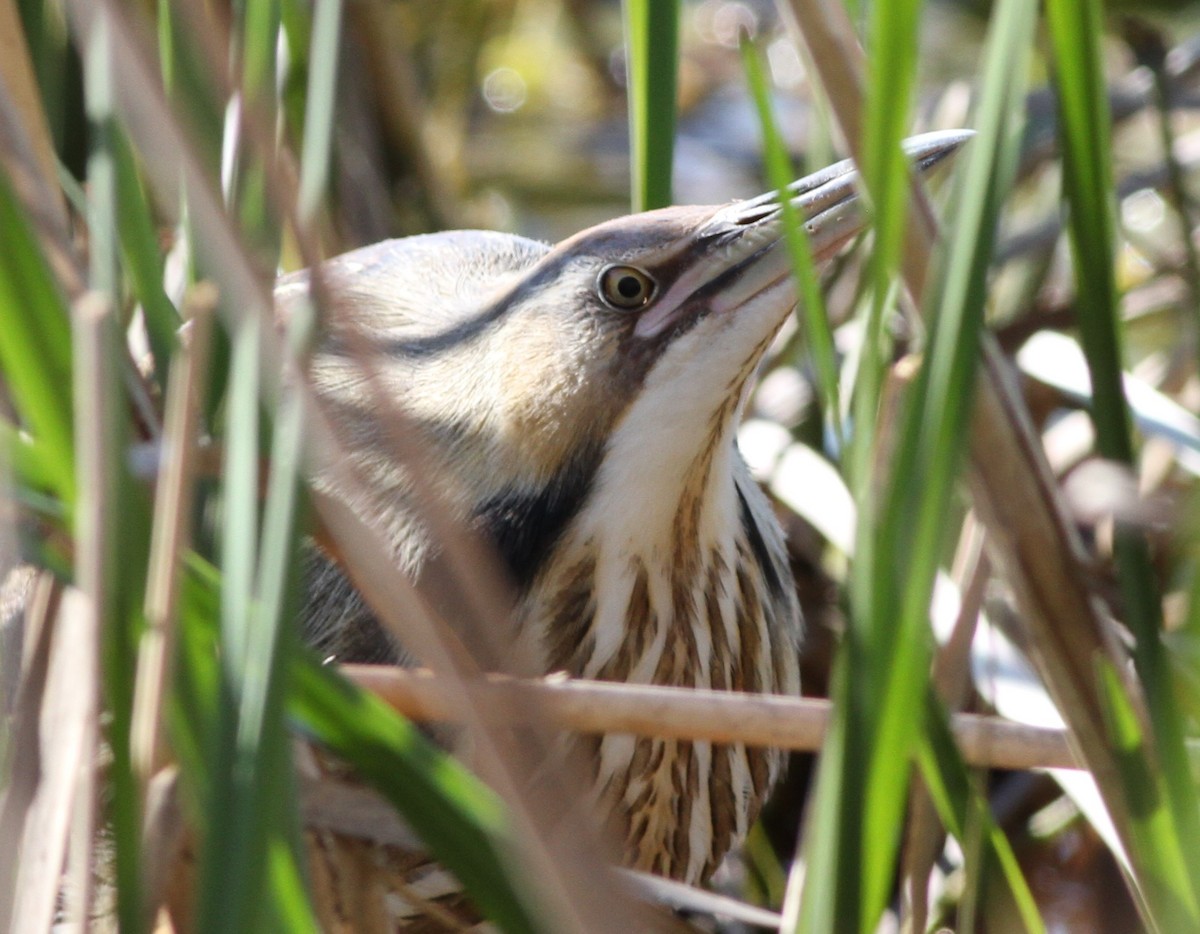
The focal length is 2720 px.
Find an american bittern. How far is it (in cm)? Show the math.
Location: (596, 462)
Opposite edges: (542, 246), (704, 876)
Size in pixels = √((704 - 542)² + (876 - 246)²) = 650 px
Real size ≈ 17.1 cm
Depth = focal length × real size / size in pixels = 2720 × 17.1 / 650 = 71.6 cm
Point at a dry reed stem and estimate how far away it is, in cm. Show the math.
Location: (696, 713)
Opposite edges: (342, 671), (1074, 755)
Size in pixels = √((1074 - 342)² + (755 - 671)²) = 737 px
Real size ≈ 16.2 cm
Depth = focal length × real size / size in pixels = 2720 × 16.2 / 737 = 59.8 cm
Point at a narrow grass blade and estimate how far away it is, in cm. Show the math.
Location: (796, 250)
Opposite edges: (745, 41), (842, 444)
Size in pixels = √((842 - 745)² + (444 - 41)²) = 415 px
Real size ≈ 8.9 cm
Depth = focal length × real size / size in pixels = 2720 × 8.9 / 415 = 58.3 cm
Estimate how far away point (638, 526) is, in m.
0.71
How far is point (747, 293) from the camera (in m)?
0.70
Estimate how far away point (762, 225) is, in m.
0.70
